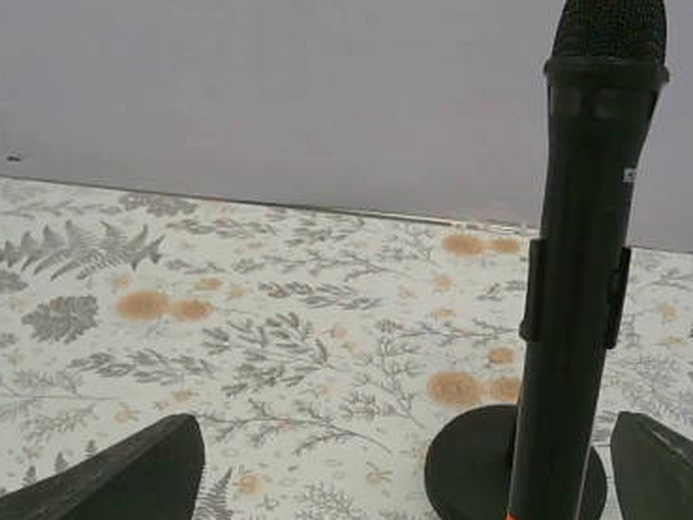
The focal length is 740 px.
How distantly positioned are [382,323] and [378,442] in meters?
0.130

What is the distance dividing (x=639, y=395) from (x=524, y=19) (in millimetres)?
335

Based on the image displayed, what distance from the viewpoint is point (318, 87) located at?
716 mm

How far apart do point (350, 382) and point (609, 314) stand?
262mm

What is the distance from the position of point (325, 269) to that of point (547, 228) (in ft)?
1.202

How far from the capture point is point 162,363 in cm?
54.8

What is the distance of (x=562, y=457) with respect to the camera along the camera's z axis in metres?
0.312

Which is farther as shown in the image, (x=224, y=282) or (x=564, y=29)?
(x=224, y=282)

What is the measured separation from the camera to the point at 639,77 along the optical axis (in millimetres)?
278

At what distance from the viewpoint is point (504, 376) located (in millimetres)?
538

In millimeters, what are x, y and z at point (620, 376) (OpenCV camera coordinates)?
(207, 87, 537)

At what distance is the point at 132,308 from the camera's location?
60.6 cm

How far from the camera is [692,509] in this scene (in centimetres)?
9.9

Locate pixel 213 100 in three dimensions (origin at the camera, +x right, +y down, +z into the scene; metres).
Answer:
(-0.127, -0.152, 0.744)

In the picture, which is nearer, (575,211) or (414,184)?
(575,211)

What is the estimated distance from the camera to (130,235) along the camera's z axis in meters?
0.698

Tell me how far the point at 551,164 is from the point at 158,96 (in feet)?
1.761

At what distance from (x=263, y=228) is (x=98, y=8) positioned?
9.74 inches

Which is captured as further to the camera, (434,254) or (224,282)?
(434,254)

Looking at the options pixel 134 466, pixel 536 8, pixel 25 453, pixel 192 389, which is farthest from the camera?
pixel 536 8

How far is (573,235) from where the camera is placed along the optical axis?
11.66 inches

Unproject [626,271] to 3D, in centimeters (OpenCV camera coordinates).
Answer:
(11.7, 0.5, 30.0)

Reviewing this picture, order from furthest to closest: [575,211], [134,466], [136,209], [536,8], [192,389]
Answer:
[136,209], [536,8], [192,389], [575,211], [134,466]
